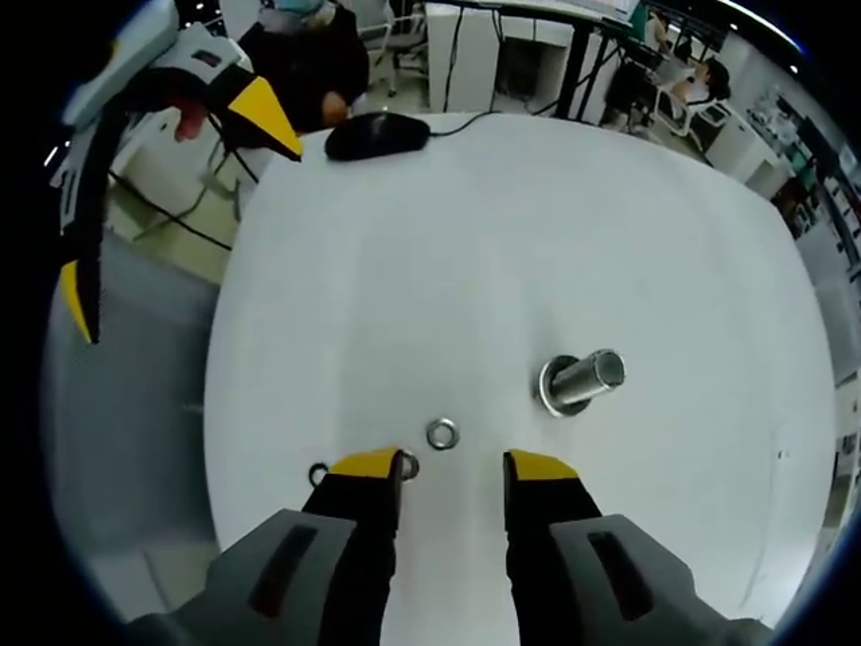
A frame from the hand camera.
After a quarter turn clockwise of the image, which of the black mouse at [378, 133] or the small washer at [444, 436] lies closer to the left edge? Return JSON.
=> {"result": "the small washer"}
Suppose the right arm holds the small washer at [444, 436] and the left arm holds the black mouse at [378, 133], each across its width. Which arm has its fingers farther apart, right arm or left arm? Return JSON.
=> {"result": "left arm"}
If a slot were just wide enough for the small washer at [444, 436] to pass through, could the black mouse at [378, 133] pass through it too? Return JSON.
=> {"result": "no"}
